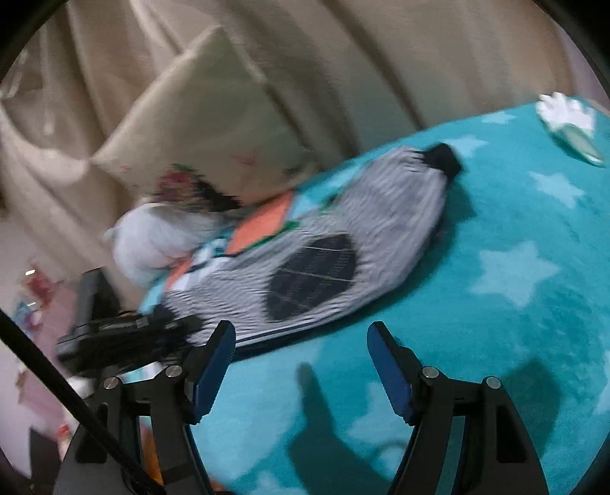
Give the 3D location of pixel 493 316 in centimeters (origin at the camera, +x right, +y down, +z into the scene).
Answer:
(10.6, 3.0, 9.5)

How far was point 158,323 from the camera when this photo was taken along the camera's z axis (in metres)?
0.18

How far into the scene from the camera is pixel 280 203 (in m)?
0.34

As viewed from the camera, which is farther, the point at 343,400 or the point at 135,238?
the point at 135,238

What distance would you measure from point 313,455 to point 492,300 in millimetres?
139

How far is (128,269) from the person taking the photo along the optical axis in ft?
1.65

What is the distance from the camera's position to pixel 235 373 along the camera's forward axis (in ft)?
0.62

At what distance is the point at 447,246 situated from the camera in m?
0.14

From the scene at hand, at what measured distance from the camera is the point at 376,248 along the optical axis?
15.8cm

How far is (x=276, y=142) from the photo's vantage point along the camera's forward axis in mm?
277

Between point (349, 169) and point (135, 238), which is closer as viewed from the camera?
point (349, 169)

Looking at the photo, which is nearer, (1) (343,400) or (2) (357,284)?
(1) (343,400)

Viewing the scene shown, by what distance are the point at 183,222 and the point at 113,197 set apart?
33.6cm

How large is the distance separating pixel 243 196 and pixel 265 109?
14.1cm

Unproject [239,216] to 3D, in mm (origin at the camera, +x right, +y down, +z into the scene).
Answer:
(-111, -81, 402)

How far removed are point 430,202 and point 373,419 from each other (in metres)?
0.14

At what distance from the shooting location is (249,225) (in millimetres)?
362
